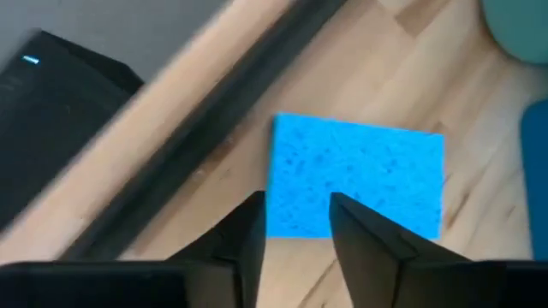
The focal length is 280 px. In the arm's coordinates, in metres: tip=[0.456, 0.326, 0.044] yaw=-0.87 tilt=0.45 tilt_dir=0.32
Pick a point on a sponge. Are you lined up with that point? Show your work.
Sponge: pixel (355, 185)
Going straight down, the gripper lands at: (288, 199)
Error right in the image ≈ 0.036 m
Error up in the image ≈ 0.007 m
Image right, in the arm's axes = (cos(yaw), sin(yaw)) = (cos(-0.87), sin(-0.87)) = (0.645, -0.764)
Image up, in the arm's axes = (-sin(yaw), cos(yaw)) = (0.764, 0.645)
Move = error right × image right + error up × image up = 0.036 × (0.645, -0.764) + 0.007 × (0.764, 0.645) = (0.029, -0.023) m
Target = tip + move = (0.456, 0.326) + (0.029, -0.023) = (0.485, 0.303) m
Length of the move = √(0.029² + (-0.023)²) = 0.037 m
Lined up (within 0.02 m)? 0.037 ≥ 0.02, so no
